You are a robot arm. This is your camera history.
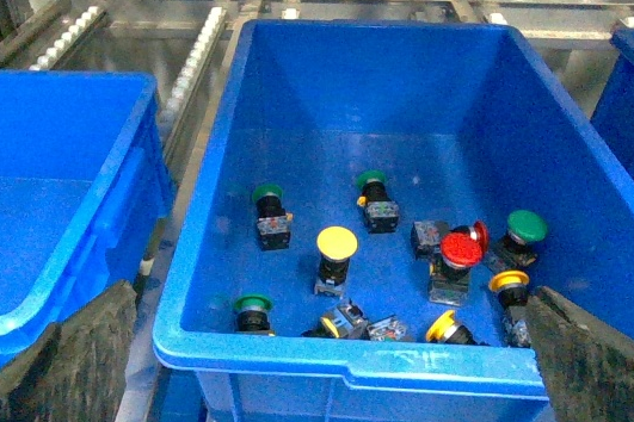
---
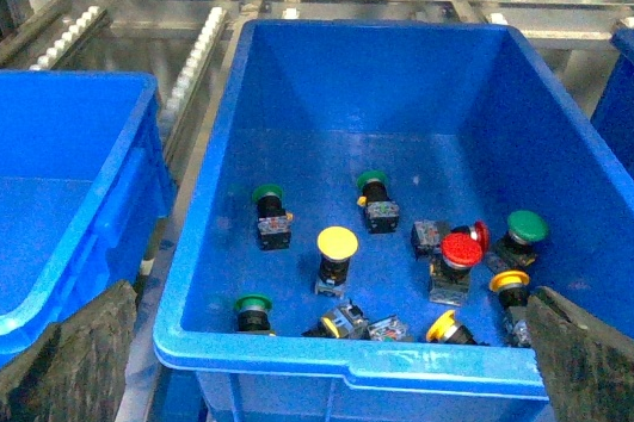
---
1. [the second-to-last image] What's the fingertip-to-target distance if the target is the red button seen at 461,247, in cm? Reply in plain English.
40 centimeters.
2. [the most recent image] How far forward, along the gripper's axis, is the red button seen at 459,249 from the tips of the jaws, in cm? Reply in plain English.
The red button seen at 459,249: 29 centimeters.
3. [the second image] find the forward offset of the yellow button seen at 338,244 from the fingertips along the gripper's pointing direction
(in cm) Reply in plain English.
30 centimeters in the pointing direction.
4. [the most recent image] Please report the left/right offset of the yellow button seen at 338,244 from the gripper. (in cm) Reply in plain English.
Looks like 5 centimeters right.
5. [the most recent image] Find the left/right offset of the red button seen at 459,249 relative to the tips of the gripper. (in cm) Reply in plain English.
Estimate: 16 centimeters right.
